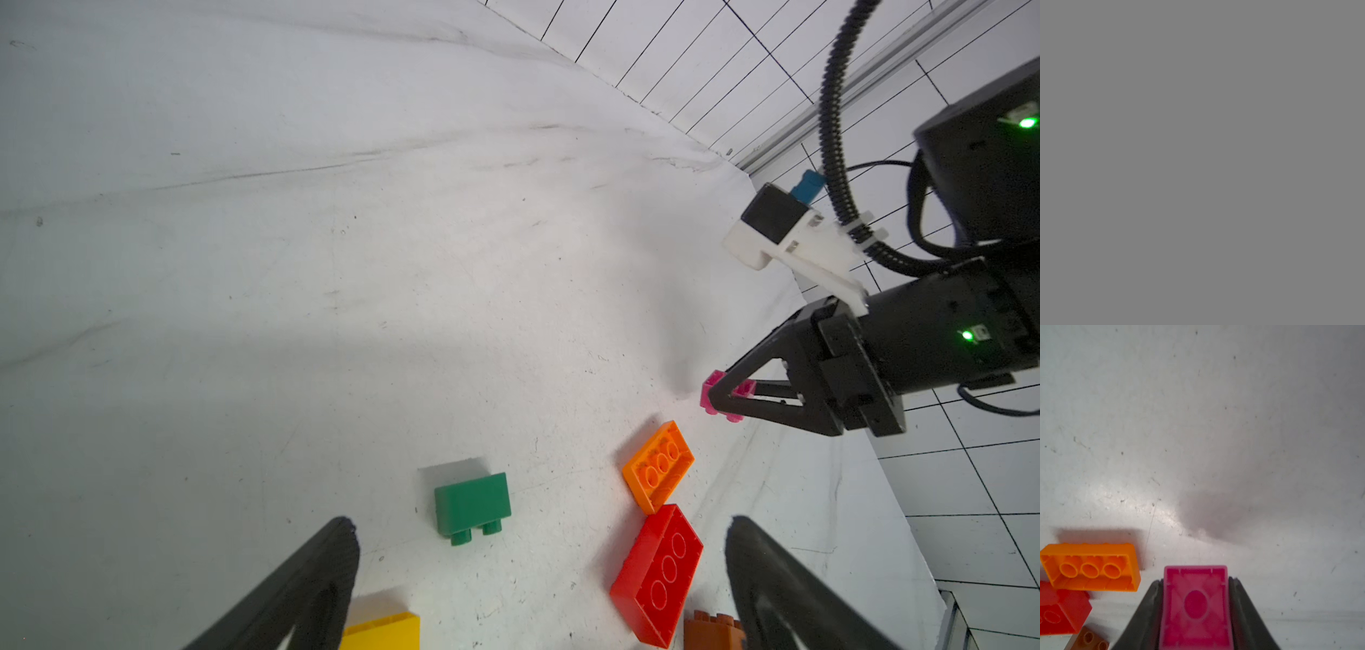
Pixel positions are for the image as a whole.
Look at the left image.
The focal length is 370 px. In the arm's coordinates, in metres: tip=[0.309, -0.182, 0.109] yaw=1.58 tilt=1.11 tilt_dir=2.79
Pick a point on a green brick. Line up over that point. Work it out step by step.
Green brick: at (471, 502)
Going straight down, the gripper lands at: (414, 542)
Gap right in the image ≈ 0.019 m
Gap up in the image ≈ 0.014 m
Image right, in the arm's axes = (cos(yaw), sin(yaw)) = (cos(1.58), sin(1.58)) = (-0.009, 1.000)
Image up, in the arm's axes = (-sin(yaw), cos(yaw)) = (-1.000, -0.009)
Move = gap right × image right + gap up × image up = 0.019 × (-0.009, 1.000) + 0.014 × (-1.000, -0.009) = (-0.014, 0.019) m
Goal = tip + move = (0.309, -0.182) + (-0.014, 0.019) = (0.295, -0.163) m
Distance to move = √((-0.014)² + 0.019²) = 0.024 m
Lined up to begin with (within 0.02 m)? 0.024 ≥ 0.02, so no
